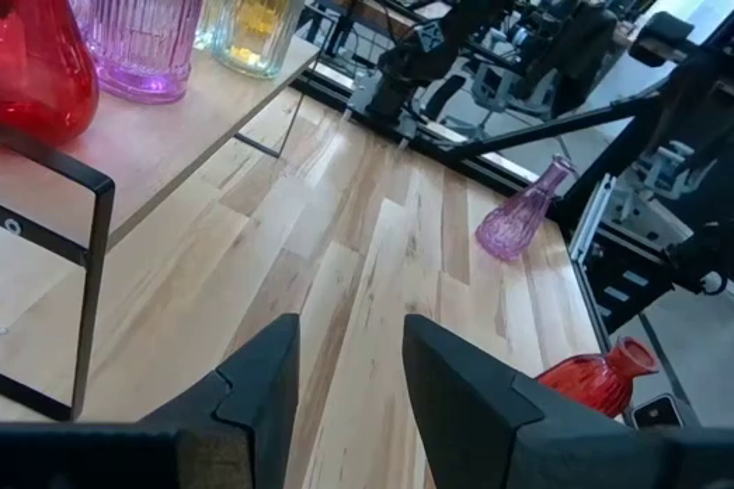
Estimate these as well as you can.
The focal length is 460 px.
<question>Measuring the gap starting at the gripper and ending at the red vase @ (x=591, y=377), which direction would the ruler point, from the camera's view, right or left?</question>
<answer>Right</answer>
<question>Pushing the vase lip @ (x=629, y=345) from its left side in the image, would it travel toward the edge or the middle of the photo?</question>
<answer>The edge</answer>
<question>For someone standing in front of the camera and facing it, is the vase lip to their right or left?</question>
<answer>Left</answer>
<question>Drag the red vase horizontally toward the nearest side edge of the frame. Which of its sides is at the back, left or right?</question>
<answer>Left</answer>
